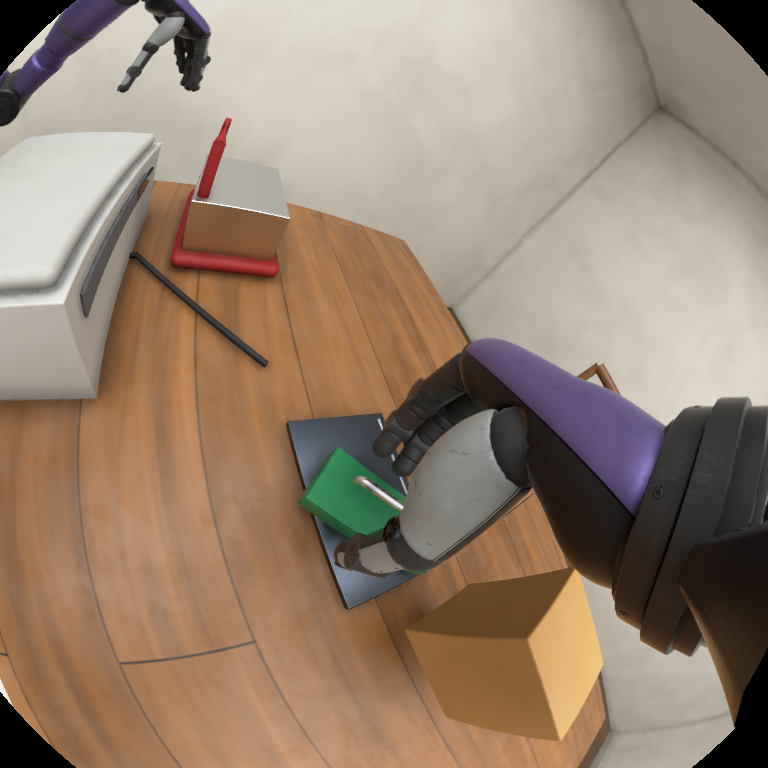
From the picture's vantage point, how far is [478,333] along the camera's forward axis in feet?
7.908

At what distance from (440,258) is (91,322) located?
6.905 ft

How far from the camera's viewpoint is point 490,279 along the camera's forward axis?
228.6cm

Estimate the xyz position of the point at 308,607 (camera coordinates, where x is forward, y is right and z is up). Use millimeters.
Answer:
(229, -75, -221)

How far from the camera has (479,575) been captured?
0.357 metres

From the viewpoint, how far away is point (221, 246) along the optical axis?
14.27 inches

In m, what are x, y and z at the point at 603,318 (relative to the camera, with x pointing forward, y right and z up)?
(1.588, 1.483, 0.442)

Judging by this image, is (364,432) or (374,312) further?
(374,312)

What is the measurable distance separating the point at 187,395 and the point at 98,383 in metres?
0.110

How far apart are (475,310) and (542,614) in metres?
2.512

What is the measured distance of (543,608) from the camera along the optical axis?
0.477 ft

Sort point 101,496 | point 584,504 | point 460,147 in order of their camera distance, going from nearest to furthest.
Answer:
1. point 584,504
2. point 101,496
3. point 460,147

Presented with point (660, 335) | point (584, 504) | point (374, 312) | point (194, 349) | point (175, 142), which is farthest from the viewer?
point (660, 335)

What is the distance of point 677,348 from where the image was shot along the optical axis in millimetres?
1185

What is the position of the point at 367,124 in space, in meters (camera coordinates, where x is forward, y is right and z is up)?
(0.976, -0.074, 1.170)

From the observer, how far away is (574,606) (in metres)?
0.154

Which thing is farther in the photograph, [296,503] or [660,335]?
[660,335]

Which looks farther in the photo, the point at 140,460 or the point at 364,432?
the point at 364,432

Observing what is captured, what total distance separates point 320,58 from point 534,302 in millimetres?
2054

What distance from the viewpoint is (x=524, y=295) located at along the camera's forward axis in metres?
2.057

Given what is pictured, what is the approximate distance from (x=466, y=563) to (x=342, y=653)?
0.217 m

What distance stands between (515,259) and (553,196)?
623mm

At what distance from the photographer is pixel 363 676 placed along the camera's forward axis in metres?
0.204
